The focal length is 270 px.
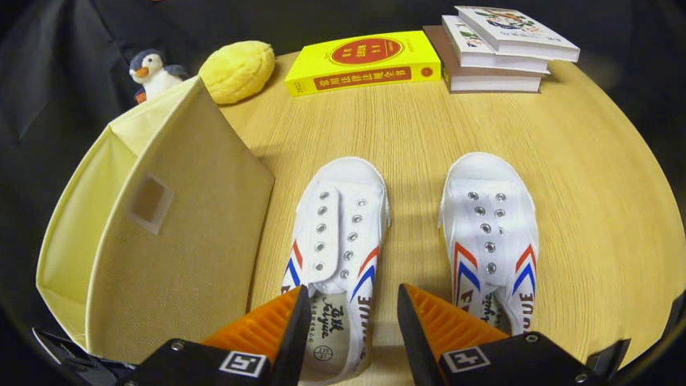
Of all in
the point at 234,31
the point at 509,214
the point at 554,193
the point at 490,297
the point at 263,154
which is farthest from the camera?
the point at 234,31

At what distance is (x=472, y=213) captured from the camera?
0.186 meters

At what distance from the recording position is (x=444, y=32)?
427 mm

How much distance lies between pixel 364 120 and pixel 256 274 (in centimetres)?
26.5

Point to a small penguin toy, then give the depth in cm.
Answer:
(151,74), 45.0 cm

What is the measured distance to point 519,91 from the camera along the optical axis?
0.322m

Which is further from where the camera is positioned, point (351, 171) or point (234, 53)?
point (234, 53)

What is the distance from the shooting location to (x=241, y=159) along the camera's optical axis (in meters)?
0.256

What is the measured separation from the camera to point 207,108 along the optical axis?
20.5 cm

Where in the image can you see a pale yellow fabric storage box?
(163, 229)

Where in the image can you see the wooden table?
[584, 148]

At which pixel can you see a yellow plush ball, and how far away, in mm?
(237, 70), 408 mm

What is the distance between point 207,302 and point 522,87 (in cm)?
50.6

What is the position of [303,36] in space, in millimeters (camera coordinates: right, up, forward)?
(-110, 478, 586)

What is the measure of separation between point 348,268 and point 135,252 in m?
0.148

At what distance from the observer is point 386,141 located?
12.70 inches

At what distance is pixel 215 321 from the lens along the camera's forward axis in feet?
0.595

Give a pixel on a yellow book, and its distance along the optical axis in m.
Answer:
(364, 62), 0.384 m

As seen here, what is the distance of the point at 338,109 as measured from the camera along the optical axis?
0.387m

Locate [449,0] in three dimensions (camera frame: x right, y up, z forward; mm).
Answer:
(248, 520, 426)

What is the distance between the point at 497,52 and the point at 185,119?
0.402 m

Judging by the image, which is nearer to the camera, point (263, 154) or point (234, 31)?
point (263, 154)
